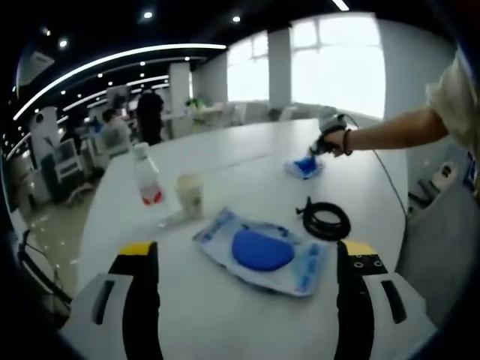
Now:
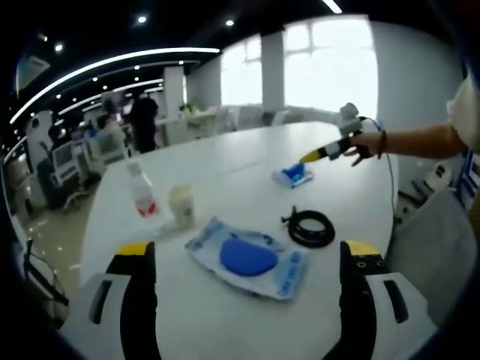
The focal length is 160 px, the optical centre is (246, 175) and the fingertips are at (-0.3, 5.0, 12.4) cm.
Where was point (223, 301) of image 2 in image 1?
[232, 298]
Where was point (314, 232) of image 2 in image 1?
[331, 224]
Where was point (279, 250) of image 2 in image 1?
[295, 243]
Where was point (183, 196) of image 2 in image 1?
[191, 184]
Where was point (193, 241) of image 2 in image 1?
[202, 232]
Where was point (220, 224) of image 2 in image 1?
[231, 215]
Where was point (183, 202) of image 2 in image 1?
[191, 191]
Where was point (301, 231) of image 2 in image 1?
[317, 223]
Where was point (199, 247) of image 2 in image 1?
[208, 239]
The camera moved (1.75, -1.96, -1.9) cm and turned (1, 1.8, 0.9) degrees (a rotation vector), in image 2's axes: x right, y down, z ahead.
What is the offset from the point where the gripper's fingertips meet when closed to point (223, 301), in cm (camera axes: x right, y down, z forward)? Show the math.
Match in image 1: (232, 298)
Lens distortion: too large to triangulate
Estimated depth ≈ 18.8 cm
Right of the camera ≈ -3.6 cm
Down from the camera ≈ 19.5 cm
Offset = (right, down, depth) - fingertips = (-3.6, 19.5, 18.8) - (-0.3, 5.0, 12.4) = (-3.3, 14.5, 6.4) cm
Is that point where the fingertips would close? no
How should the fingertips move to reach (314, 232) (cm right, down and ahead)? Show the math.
Match in image 1: (331, 224)
Lens distortion: too large to triangulate
Estimated depth ≈ 29.7 cm
Right of the camera ≈ 14.2 cm
Down from the camera ≈ 11.8 cm
Offset = (right, down, depth) - fingertips = (14.2, 11.8, 29.7) - (-0.3, 5.0, 12.4) = (14.5, 6.8, 17.3) cm
Is that point where the fingertips would close? no
